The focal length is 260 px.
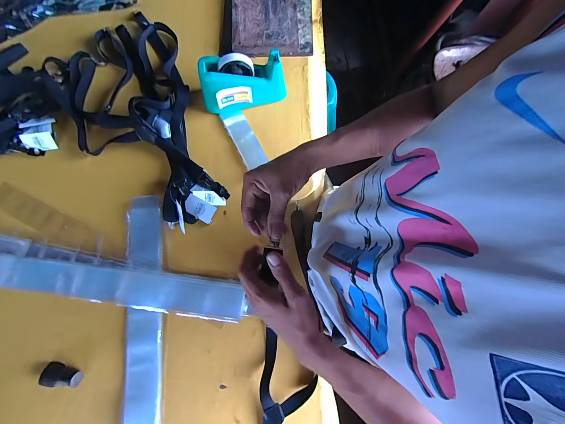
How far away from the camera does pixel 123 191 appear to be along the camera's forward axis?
1.975 ft

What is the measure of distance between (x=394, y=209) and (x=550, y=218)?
0.365ft

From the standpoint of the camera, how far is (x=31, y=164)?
61.6 centimetres

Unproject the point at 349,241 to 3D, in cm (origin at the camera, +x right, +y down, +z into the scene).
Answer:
(8.9, 3.9, 35.2)

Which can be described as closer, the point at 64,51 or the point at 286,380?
the point at 286,380

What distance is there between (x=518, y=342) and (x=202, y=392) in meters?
0.548

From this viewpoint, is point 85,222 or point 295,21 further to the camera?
point 295,21

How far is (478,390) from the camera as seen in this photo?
0.165 metres

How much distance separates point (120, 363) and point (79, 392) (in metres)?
0.083

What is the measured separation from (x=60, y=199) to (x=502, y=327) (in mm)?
802

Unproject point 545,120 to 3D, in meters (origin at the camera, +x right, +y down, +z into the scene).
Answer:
(0.154, -0.054, 0.156)

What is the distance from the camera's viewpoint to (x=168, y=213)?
1.880 ft

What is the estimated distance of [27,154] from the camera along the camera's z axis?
619mm

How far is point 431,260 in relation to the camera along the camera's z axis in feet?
0.685

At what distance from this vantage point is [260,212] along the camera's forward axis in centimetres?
37.8

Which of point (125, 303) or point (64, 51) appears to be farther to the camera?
point (64, 51)

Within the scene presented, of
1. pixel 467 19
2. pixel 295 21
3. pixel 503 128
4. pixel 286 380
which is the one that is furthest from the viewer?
pixel 467 19

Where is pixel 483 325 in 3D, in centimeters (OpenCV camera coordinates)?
(12.7, 7.1, 16.7)

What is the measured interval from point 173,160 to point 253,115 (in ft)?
0.741

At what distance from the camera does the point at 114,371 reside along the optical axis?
524mm

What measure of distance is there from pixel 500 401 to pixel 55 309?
737 mm

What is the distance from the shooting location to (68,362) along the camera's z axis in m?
0.515

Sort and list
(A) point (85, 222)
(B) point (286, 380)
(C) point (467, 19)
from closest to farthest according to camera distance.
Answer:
(B) point (286, 380), (A) point (85, 222), (C) point (467, 19)
